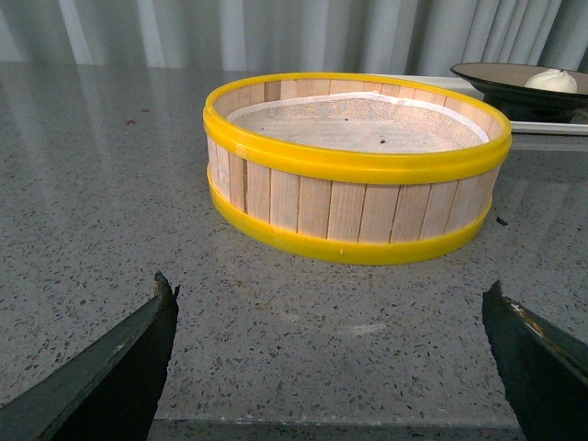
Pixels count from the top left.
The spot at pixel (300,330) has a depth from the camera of seventeen centimetres.
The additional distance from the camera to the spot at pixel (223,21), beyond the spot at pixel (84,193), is forty-one centimetres.
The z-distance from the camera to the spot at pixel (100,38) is sixty-nine centimetres.
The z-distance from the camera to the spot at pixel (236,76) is sixty-nine centimetres.
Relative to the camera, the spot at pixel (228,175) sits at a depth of twenty-two centimetres.
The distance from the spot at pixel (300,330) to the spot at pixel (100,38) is seventy-six centimetres.
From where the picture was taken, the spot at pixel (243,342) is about sixteen centimetres away.
